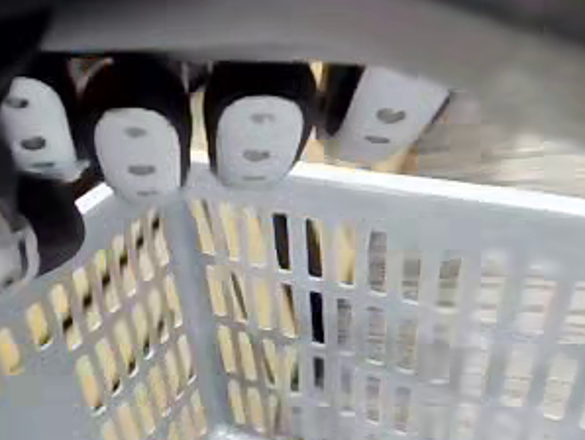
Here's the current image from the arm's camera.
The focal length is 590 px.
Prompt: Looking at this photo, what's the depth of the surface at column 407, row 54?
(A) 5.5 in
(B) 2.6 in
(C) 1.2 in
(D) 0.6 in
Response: B

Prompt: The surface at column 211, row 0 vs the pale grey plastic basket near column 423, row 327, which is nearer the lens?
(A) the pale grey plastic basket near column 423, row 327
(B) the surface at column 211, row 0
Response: B

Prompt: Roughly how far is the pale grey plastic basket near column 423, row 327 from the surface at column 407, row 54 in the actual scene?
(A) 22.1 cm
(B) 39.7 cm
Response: A

